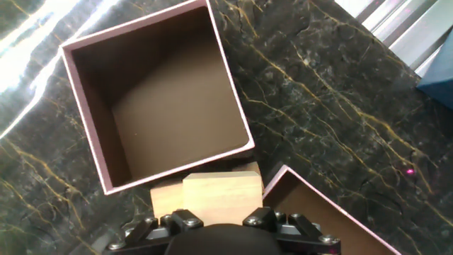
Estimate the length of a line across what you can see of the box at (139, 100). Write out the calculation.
Physical size: about 15.9 cm
Endpoints: (82, 119), (229, 72)
Size in pixels = sqrt((229 - 82)^2 + (119 - 72)^2) = 154 px
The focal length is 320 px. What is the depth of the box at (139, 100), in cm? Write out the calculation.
Depth = focal length * physical size / size in pixels = 320 * 15.9 / 154 = 33.0 cm
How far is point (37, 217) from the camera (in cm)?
37.0
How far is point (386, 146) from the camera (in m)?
0.352
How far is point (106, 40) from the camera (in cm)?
30.4
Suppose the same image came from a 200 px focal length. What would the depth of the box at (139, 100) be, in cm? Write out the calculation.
Depth = focal length * physical size / size in pixels = 200 * 15.9 / 154 = 20.6 cm
